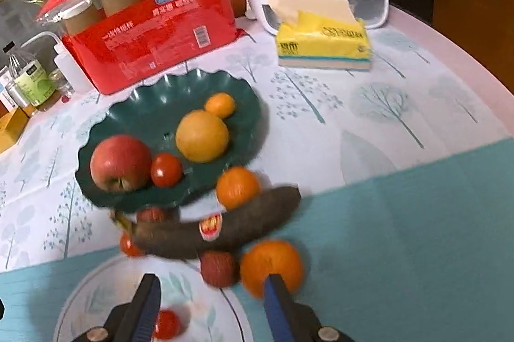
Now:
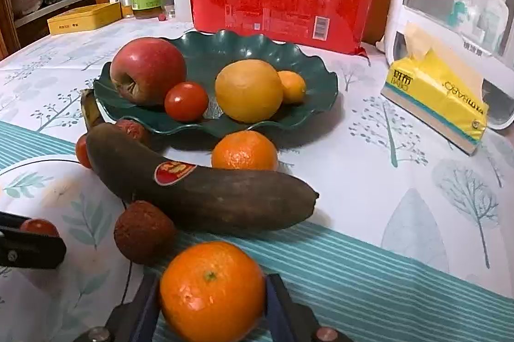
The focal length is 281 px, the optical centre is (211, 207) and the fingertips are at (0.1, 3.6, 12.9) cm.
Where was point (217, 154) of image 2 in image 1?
[224, 198]
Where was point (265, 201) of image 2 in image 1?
[274, 211]
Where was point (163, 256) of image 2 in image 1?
[237, 273]
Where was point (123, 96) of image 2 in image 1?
[116, 193]
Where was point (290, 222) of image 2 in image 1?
[291, 212]
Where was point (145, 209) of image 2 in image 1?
[214, 257]
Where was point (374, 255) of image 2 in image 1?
[345, 193]
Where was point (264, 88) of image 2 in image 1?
[215, 132]
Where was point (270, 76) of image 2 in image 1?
[212, 122]
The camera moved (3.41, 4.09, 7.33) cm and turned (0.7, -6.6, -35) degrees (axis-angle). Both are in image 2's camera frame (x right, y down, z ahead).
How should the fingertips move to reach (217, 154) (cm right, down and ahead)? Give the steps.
In image 1: (224, 198)
Lens distortion: small
With the camera's turn undone = (224, 198) rotated by (-0.7, 6.6, 35) degrees = (257, 220)
Parallax in y = 220 - 154 = 66 px
Pixels from centre = 220 - 207 = 13 px
Depth = (focal length * move down - pixels from centre * move ahead) / parallax = (281 * 4.09 - 13 * 7.33) / 66 = (1149.29 - 95.29) / 66 = 1054 / 66 = 16.0 cm
Right of the camera = (x - centre x) * depth / focal length = (217 - 211) * 16.0 / 281 = 0.3 cm
Down from the camera = (y - centre y) * depth / focal length = (154 - 207) * 16.0 / 281 = -3.0 cm
Offset = (right, down, depth) - fingertips = (0.3, -3.0, 16.0) - (0.1, 3.6, 12.9) = (0.2, -6.6, 3.1) cm
Between the fingers? no
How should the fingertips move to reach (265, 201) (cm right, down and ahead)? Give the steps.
In image 1: (274, 211)
Lens distortion: small
With the camera's turn undone = (274, 211) rotated by (-0.7, 6.6, 35) degrees = (292, 261)
Parallax in y = 261 - 201 = 60 px
Pixels from centre = 261 - 207 = 54 px
Depth = (focal length * move down - pixels from centre * move ahead) / parallax = (281 * 4.09 - 54 * 7.33) / 60 = (1149.29 - 395.82) / 60 = 753.47 / 60 = 12.6 cm
Right of the camera = (x - centre x) * depth / focal length = (265 - 211) * 12.6 / 281 = 2.4 cm
Down from the camera = (y - centre y) * depth / focal length = (201 - 207) * 12.6 / 281 = -0.3 cm
Offset = (right, down, depth) - fingertips = (2.4, -0.3, 12.6) - (0.1, 3.6, 12.9) = (2.3, -3.9, -0.3) cm
Between the fingers? no
